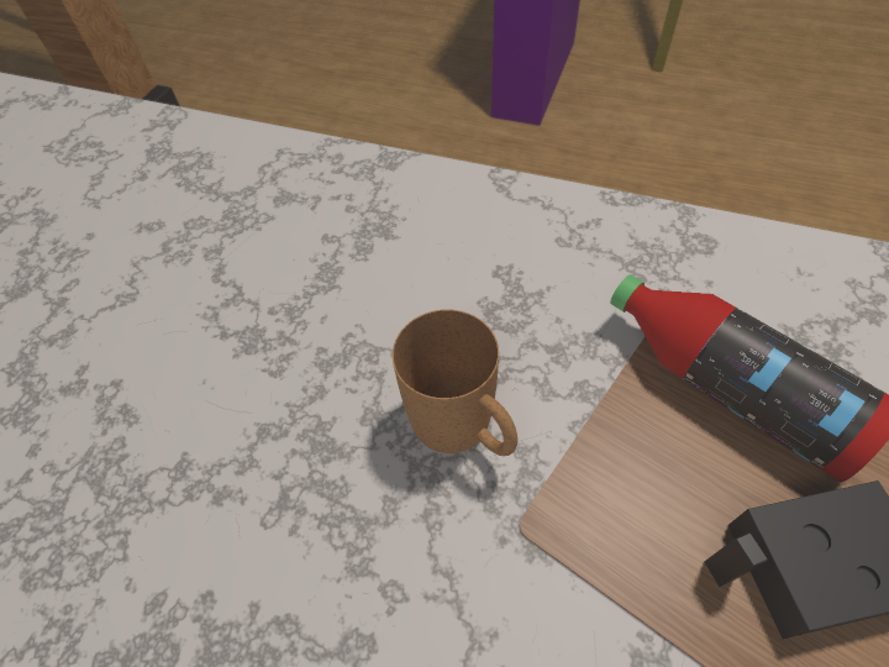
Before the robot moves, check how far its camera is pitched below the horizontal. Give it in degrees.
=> 55°
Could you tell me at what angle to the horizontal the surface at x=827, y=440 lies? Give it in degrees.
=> 63°
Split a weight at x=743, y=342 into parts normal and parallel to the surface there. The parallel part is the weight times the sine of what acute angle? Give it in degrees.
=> 16°
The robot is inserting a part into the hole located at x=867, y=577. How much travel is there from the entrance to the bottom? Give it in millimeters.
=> 3 mm
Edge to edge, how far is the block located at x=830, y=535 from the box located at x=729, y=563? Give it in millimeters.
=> 14 mm
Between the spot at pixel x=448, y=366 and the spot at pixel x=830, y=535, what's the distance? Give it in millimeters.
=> 285 mm
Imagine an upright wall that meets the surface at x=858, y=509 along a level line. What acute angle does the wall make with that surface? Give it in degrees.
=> 90°
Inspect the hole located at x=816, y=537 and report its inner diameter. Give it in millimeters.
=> 18 mm
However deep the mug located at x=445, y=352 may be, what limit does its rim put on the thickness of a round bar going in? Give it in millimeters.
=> 71 mm
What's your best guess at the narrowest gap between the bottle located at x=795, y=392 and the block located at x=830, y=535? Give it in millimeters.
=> 6 mm
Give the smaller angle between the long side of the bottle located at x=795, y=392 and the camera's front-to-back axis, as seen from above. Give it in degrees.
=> 42°
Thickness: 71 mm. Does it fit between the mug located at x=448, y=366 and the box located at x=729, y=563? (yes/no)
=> yes
